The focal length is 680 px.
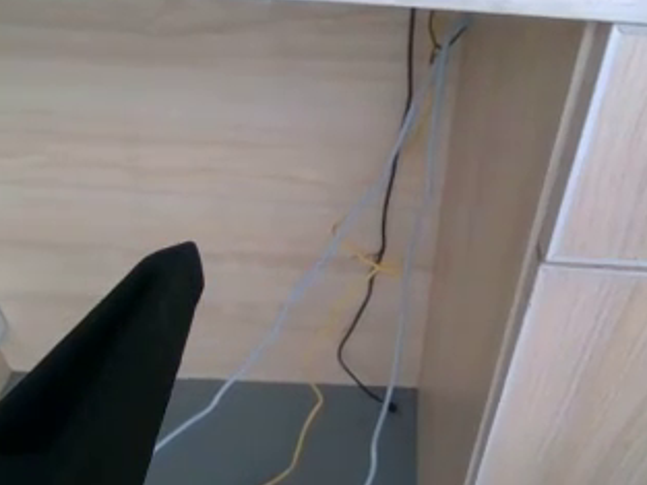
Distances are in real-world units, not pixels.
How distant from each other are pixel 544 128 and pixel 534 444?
252mm

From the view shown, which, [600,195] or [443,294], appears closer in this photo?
[600,195]

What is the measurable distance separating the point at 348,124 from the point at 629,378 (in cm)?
50.5

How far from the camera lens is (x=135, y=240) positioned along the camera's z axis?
1.034 m

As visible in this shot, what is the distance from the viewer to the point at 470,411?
0.540m

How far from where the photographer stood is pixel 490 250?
0.489 m

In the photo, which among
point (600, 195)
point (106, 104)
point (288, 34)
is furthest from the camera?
point (106, 104)

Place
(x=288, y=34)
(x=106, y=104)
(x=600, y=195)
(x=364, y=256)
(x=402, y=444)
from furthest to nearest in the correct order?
(x=402, y=444) → (x=364, y=256) → (x=106, y=104) → (x=288, y=34) → (x=600, y=195)

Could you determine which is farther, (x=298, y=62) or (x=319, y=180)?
(x=319, y=180)

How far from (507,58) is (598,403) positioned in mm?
241

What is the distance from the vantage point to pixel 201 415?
1.177 meters

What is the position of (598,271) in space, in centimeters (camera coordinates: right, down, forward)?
(15.2, 1.7, 36.6)

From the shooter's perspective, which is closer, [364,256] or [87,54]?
[87,54]

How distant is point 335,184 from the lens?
2.983ft

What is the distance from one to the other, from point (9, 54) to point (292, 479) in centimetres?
70.6

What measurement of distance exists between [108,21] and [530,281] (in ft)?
1.996

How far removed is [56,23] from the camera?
818 millimetres

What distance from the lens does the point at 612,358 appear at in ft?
1.359

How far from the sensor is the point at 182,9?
793mm

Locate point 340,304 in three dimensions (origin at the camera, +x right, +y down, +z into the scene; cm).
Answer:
(2.8, 10.1, 106.4)

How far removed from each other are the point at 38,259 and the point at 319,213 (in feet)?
1.436

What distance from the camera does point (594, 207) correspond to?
1.086 ft

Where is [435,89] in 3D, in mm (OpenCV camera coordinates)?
(128, -169, 783)
